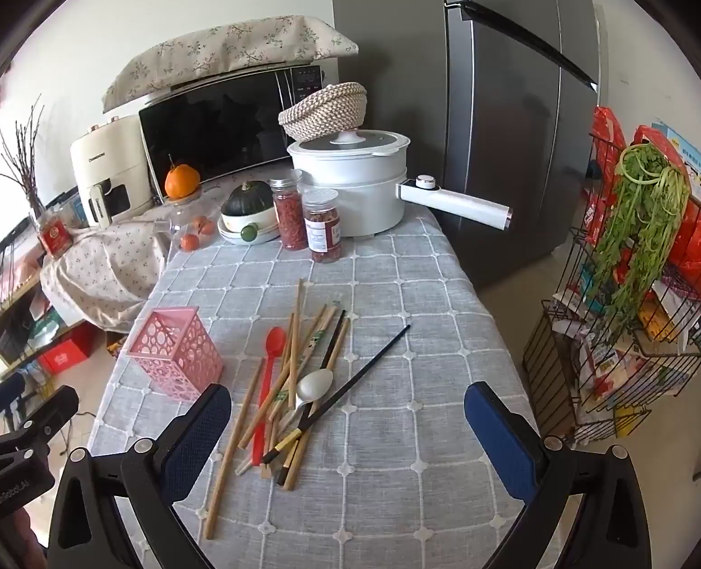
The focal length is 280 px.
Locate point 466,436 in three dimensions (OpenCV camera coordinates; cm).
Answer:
(12.1, 15.6, 24.1)

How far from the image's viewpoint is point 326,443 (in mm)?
253

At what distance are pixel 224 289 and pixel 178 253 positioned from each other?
229 millimetres

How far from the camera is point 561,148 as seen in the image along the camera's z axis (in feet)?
2.09

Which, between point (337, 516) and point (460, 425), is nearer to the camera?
point (337, 516)

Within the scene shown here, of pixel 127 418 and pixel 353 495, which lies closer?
pixel 353 495

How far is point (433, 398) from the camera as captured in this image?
285mm

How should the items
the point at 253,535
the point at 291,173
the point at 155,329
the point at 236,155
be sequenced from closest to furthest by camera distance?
the point at 253,535
the point at 155,329
the point at 291,173
the point at 236,155

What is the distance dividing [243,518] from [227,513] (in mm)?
19

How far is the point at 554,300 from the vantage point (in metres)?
0.48

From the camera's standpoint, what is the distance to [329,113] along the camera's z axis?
1.382 ft

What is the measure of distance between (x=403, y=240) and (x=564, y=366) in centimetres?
40.2

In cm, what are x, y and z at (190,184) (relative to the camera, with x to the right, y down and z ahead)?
(-33.3, -21.5, 49.1)

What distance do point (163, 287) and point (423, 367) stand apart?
1.630ft

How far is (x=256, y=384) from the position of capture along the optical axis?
1.024 feet

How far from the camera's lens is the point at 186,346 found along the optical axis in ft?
0.84

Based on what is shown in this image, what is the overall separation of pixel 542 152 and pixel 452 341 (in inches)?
26.68

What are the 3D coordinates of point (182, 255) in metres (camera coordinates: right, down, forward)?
(-0.382, -0.073, 0.554)

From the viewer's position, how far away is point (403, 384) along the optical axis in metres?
0.30

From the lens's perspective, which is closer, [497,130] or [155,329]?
[155,329]

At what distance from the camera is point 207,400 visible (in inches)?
3.24

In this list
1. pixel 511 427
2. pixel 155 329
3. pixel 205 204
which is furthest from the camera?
pixel 205 204

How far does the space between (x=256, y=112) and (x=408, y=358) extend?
629mm
